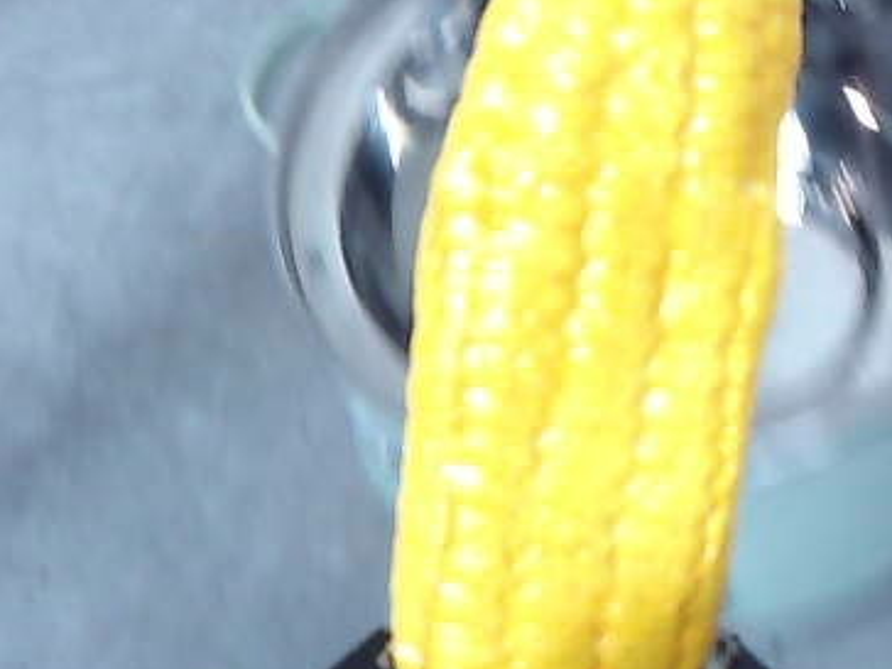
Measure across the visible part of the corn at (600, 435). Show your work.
Physical size ≈ 3.5 cm
Edges: (408, 417), (745, 449)
Apparent size = √((745 − 408)² + (449 − 417)²) = 339 px
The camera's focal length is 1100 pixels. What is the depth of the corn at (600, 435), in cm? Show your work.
Distance = focal length × physical size ÷ apparent size = 1100 × 3.5 ÷ 339 = 11.4 cm
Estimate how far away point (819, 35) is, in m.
0.364
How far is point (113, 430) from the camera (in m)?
0.485
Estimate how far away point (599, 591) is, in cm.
11.2
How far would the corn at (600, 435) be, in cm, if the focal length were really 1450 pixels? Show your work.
Distance = focal length × physical size ÷ apparent size = 1450 × 3.5 ÷ 339 = 15.0 cm
